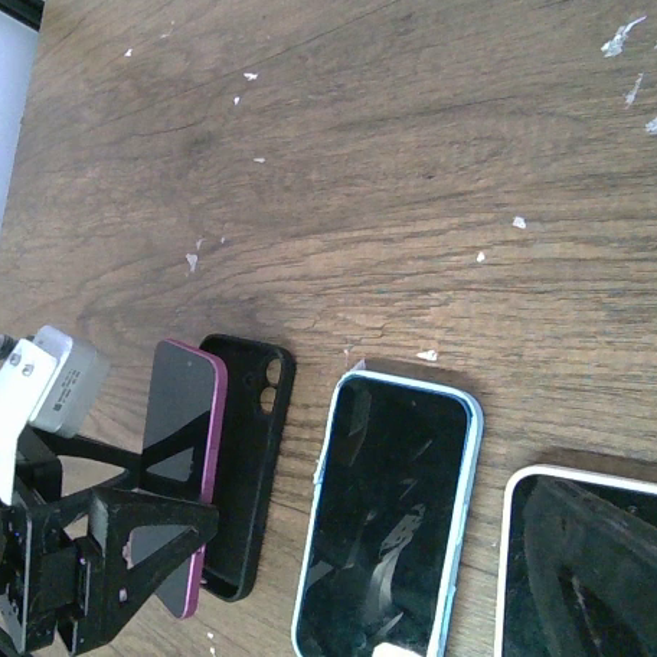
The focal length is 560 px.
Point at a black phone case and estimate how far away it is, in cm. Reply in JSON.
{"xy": [251, 432], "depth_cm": 33.2}
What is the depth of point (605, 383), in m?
0.23
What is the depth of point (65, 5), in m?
0.65
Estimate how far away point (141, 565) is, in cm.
26.1
